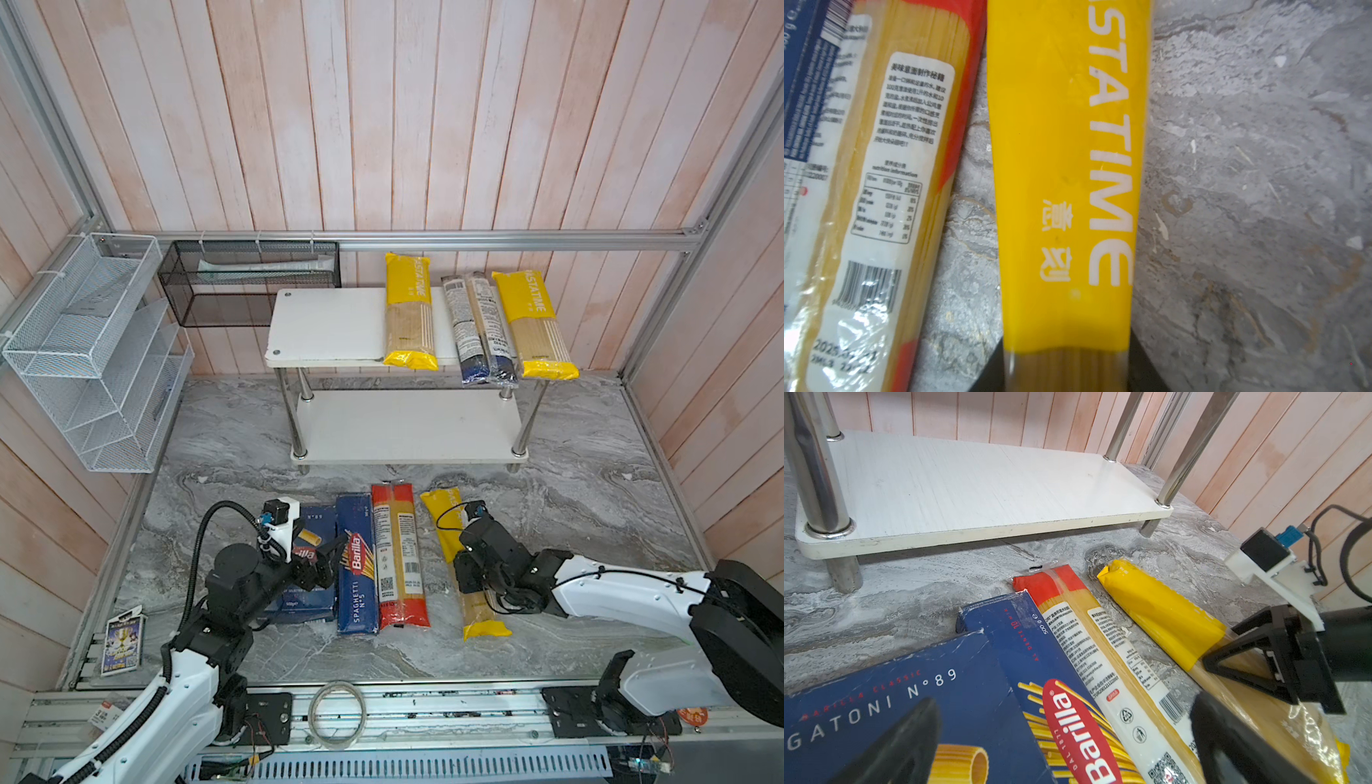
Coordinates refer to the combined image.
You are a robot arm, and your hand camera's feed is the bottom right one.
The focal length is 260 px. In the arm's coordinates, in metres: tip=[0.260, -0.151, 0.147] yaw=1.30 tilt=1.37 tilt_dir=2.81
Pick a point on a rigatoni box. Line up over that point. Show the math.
Rigatoni box: pixel (863, 706)
Going straight down, the gripper lands at: (1026, 770)
Gap right in the picture: about -0.089 m
Gap up in the picture: about 0.020 m
Picture right, in the arm's axes = (cos(yaw), sin(yaw)) = (cos(1.30), sin(1.30)) = (0.267, 0.964)
Picture up, in the arm's axes = (-sin(yaw), cos(yaw)) = (-0.964, 0.267)
Move = gap right * picture right + gap up * picture up = -0.089 * (0.267, 0.964) + 0.020 * (-0.964, 0.267) = (-0.043, -0.080) m
Target = tip + move = (0.260, -0.151) + (-0.043, -0.080) = (0.217, -0.231) m
Length of the move = sqrt((-0.043)^2 + (-0.080)^2) = 0.091 m
Lined up before the move (within 0.02 m)? 0.091 >= 0.02, so no
